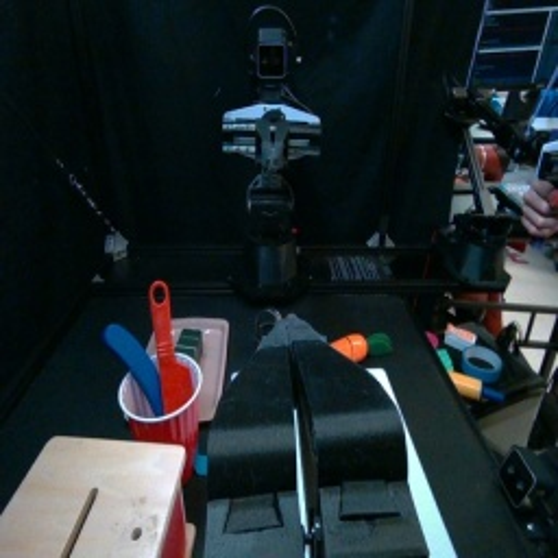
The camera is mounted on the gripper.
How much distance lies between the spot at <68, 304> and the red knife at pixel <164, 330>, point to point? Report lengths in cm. roughly 45.7 centimetres
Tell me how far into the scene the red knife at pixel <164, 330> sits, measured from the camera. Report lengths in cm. Its depth is about 43.7 centimetres.
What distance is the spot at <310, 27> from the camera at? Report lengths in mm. Roughly 809 millimetres from the viewpoint.
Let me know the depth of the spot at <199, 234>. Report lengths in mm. Maybe 989 millimetres.
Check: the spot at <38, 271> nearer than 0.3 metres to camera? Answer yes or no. no
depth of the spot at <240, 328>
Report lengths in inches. Roughly 27.6 inches from the viewpoint.
